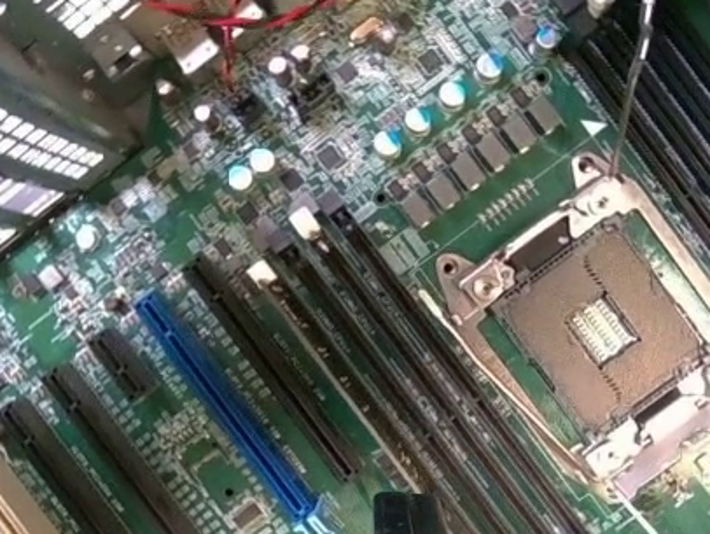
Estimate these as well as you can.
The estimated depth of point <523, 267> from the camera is 22.9 cm.
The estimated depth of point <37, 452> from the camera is 22.6 cm.
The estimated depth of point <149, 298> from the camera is 22.8 cm.
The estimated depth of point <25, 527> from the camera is 22.1 cm.
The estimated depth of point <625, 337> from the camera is 22.8 cm.
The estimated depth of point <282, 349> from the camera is 23.4 cm.
